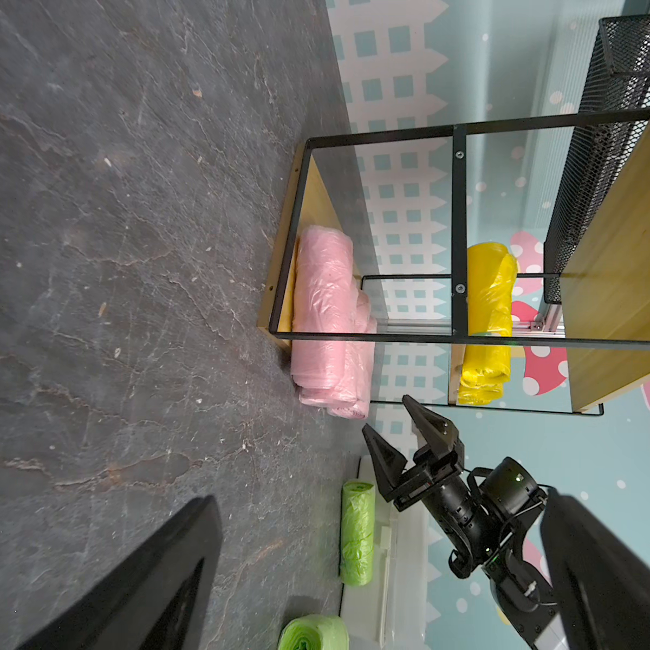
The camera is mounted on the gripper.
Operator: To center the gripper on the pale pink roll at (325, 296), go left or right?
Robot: Left
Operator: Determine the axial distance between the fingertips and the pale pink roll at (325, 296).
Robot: Approximately 25.0 cm
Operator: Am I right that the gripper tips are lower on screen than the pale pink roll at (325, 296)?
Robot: Yes
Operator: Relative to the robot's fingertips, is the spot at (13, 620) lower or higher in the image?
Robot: Lower
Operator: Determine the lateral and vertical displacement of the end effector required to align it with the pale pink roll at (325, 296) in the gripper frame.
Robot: Left 4.6 cm, then down 5.1 cm
